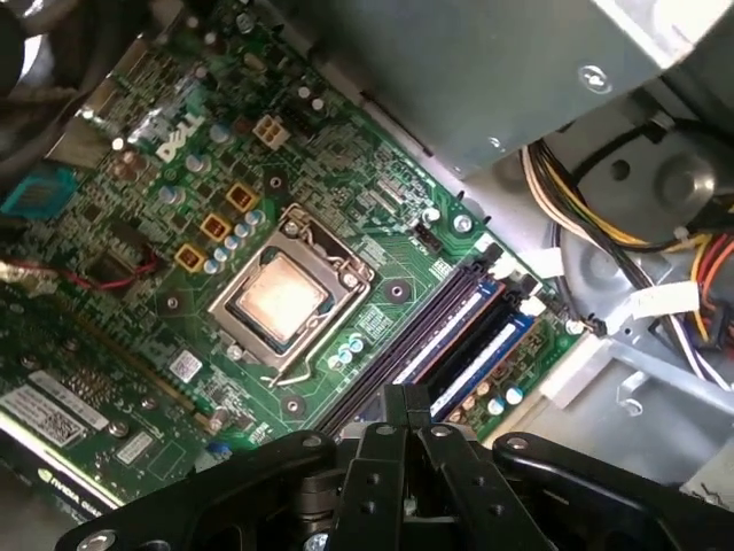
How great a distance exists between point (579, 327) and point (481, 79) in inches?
5.64

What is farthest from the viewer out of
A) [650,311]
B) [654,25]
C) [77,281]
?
[77,281]

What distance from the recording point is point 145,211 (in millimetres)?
209

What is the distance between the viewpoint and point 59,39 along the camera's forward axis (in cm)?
13.1

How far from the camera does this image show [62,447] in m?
0.149

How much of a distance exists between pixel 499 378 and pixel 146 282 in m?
0.171

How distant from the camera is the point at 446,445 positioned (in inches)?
4.46

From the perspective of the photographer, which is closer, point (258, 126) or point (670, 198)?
point (258, 126)

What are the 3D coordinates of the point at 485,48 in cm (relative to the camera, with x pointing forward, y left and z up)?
(9.8, -2.6, 5.1)

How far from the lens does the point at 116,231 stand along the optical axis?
0.208 m

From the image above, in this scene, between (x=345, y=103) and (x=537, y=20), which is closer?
(x=537, y=20)

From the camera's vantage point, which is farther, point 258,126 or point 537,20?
point 258,126

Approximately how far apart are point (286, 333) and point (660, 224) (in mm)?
188

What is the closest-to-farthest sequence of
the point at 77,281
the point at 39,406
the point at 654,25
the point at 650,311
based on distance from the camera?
the point at 654,25
the point at 39,406
the point at 650,311
the point at 77,281

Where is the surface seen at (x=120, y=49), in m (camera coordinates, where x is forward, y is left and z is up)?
(0.153, 0.084, 0.079)

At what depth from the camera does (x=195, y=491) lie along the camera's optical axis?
0.088 metres

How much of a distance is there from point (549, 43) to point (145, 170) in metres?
0.185

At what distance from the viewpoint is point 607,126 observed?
213 millimetres

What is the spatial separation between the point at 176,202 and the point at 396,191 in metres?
0.101

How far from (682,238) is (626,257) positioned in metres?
0.023

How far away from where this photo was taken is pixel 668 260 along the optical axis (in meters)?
0.214

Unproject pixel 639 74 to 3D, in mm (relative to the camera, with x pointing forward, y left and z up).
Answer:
(71, -43, 32)

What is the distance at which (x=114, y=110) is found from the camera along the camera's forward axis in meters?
0.204
